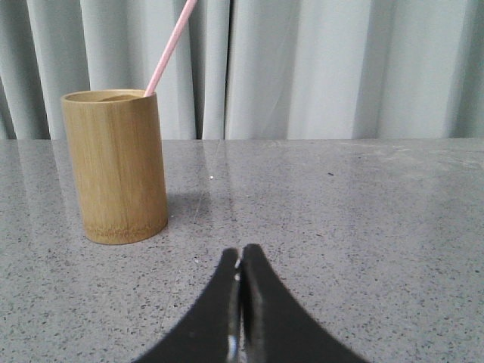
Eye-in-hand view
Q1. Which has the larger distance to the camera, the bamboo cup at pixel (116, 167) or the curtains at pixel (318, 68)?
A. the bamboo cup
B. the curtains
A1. B.

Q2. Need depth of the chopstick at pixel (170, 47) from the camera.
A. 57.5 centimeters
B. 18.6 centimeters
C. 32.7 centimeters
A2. C.

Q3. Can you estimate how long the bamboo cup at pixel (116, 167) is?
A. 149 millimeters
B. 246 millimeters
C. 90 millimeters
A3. A.

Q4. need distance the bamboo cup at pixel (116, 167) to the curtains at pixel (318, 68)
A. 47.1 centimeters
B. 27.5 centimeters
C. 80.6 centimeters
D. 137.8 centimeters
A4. A.

